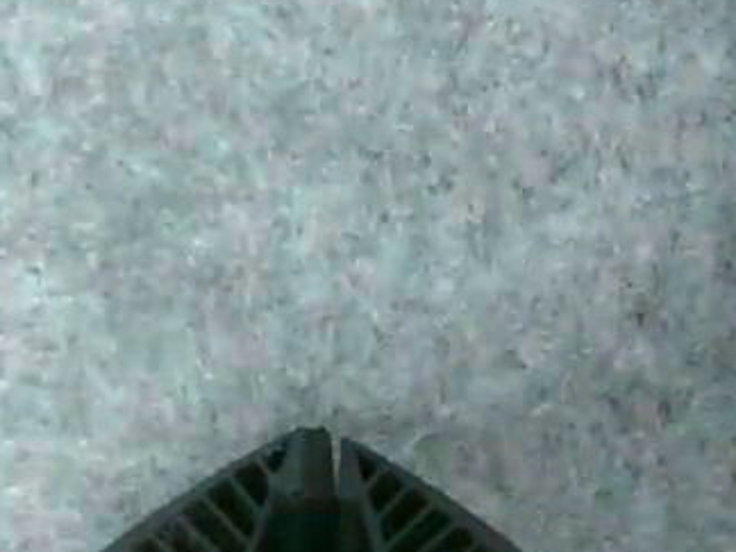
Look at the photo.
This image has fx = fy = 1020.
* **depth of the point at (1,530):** 13 centimeters
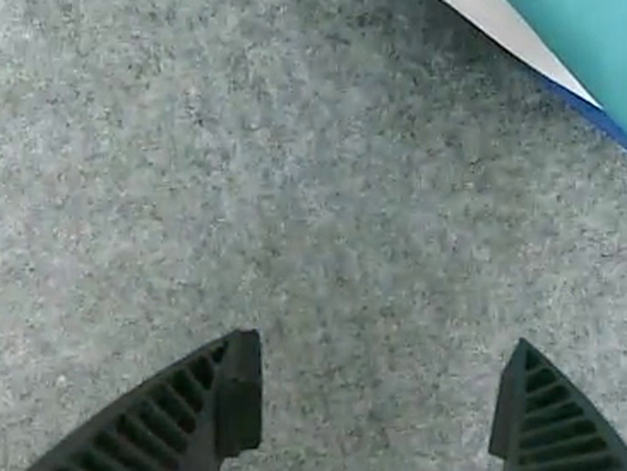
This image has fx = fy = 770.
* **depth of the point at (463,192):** 24 centimeters
